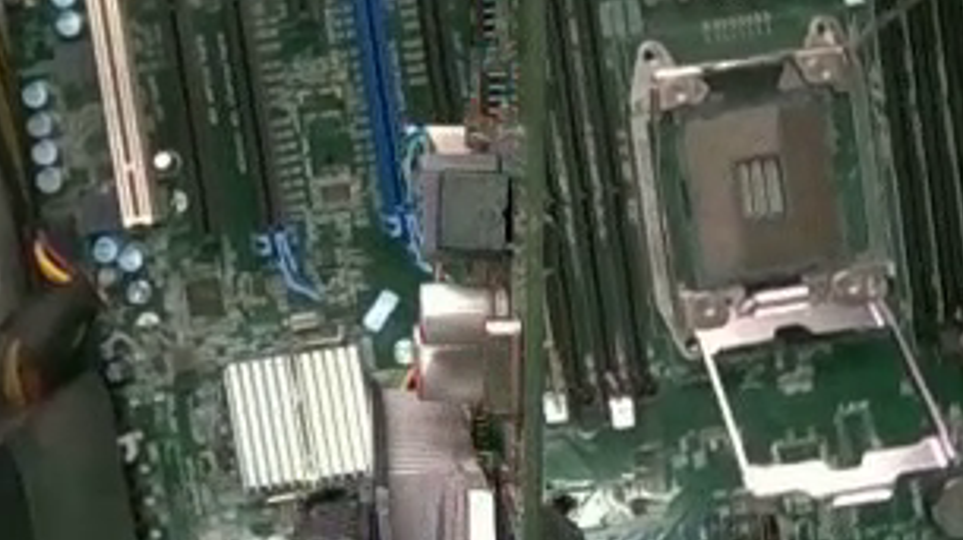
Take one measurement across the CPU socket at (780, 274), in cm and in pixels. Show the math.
True size ≈ 13.6 cm
Endpoints: (730, 62), (833, 499)
Apparent size = √((833 − 730)² + (499 − 62)²) = 449 px
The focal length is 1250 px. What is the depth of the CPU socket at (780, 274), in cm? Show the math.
Depth = focal length × true size / apparent size = 1250 × 13.6 / 449 = 37.9 cm
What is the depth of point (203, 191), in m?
0.397
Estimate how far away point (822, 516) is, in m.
0.405
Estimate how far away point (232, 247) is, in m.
0.401
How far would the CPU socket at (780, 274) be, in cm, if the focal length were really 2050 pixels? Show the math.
Depth = focal length × true size / apparent size = 2050 × 13.6 / 449 = 62.1 cm
